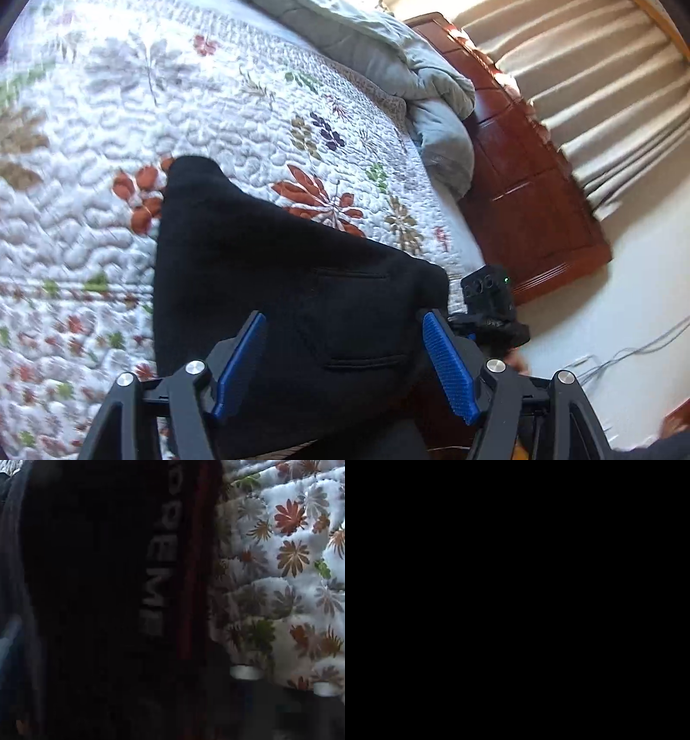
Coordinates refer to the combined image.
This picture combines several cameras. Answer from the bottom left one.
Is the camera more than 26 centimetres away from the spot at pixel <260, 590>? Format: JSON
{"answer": false}

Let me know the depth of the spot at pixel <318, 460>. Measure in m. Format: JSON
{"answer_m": 0.092}

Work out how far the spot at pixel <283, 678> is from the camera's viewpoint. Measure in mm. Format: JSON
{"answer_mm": 106}

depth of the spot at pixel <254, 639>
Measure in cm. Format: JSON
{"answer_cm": 11.4}

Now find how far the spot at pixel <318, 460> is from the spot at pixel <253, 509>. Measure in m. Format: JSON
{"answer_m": 0.034}

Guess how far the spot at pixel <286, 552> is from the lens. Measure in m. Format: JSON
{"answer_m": 0.103}

